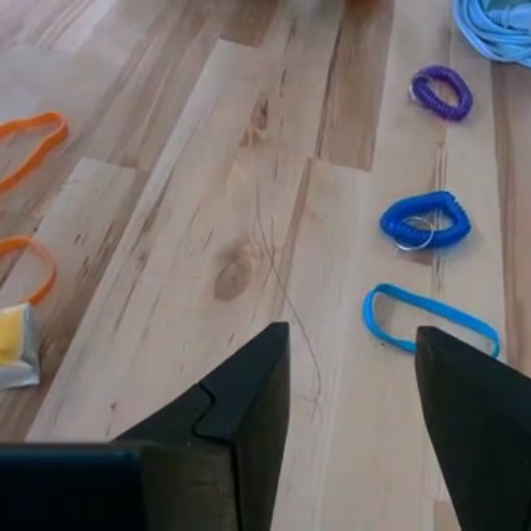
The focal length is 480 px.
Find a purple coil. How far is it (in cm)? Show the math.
Pixel: (434, 73)
Endpoints: (415, 74), (470, 108)
Apparent size = √((470 − 415)² + (108 − 74)²) = 65 px
Actual size ≈ 5.0 cm
Depth = focal length × actual size / apparent size = 480 × 5.0 / 65 = 36.9 cm
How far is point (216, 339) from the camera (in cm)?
24.1
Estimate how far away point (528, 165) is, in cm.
34.4
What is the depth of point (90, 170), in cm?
28.4
